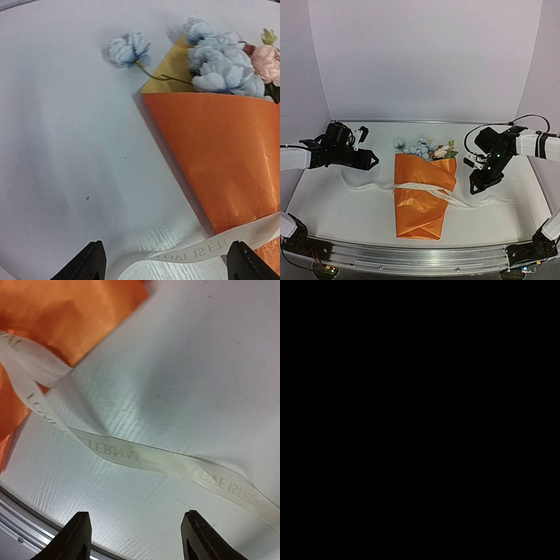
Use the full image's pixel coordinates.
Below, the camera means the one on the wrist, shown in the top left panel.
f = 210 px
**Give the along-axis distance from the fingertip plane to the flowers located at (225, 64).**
The flowers located at (225, 64) lie ahead of the gripper tips, along the gripper axis, by 16.3 centimetres.

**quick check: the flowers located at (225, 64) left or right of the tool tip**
In the photo, the flowers located at (225, 64) are found to the right of the gripper.

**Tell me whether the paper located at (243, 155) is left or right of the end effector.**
To reach the paper located at (243, 155), the hand has to go right.

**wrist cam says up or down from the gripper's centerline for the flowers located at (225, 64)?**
In this camera frame, the fingers aim at the flowers located at (225, 64) once they move up.

